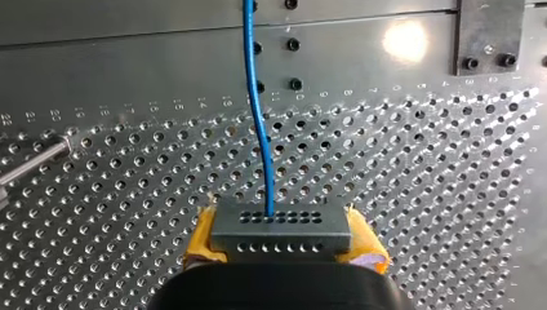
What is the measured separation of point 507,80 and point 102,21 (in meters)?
0.327

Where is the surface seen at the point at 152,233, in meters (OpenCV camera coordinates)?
(-0.112, 0.061, 0.355)

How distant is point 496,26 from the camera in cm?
30.4

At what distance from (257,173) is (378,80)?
0.129 metres

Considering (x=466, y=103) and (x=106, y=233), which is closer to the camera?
(x=466, y=103)

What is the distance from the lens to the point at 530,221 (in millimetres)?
367

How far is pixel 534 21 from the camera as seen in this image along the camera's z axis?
1.010ft

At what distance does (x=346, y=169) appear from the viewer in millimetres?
343

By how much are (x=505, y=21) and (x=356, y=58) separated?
0.117 metres

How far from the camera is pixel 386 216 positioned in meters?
0.359

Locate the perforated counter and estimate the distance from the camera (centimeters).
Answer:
[419,160], 34.6 centimeters

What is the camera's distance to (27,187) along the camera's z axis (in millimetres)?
337

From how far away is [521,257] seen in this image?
379mm

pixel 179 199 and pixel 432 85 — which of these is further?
pixel 179 199

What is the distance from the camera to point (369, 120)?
334mm

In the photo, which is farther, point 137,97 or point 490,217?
point 490,217

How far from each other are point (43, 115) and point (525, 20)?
39.4 centimetres

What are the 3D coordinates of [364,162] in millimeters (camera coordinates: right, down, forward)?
(78, -3, 341)

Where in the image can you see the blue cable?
[248, 63]

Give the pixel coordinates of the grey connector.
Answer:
(281, 227)
